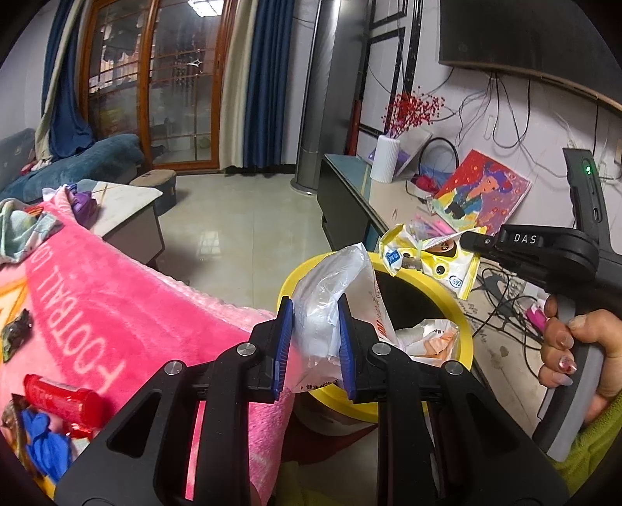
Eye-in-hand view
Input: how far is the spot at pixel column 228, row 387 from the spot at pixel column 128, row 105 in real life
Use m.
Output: Approximately 2.71 m
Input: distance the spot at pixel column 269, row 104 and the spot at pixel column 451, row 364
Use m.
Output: Approximately 1.99 m
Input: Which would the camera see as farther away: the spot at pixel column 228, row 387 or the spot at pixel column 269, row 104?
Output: The spot at pixel column 269, row 104
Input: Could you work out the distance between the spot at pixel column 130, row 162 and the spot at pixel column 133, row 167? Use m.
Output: Approximately 0.08 m
